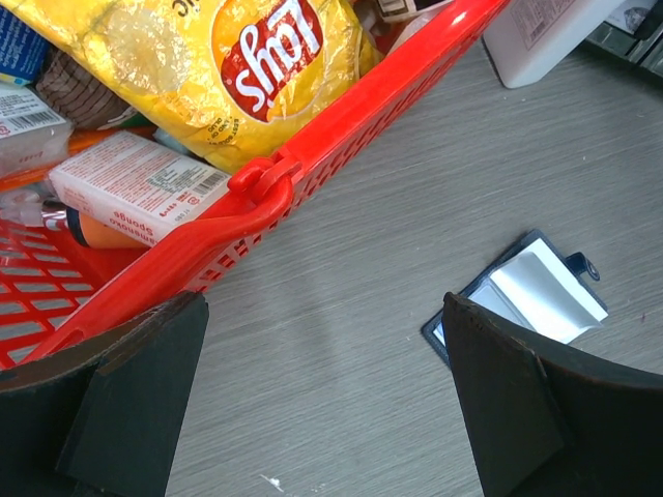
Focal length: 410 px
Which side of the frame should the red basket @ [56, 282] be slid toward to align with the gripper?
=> right
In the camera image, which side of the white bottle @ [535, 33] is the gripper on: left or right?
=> left
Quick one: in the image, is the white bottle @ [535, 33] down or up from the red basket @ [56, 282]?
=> up
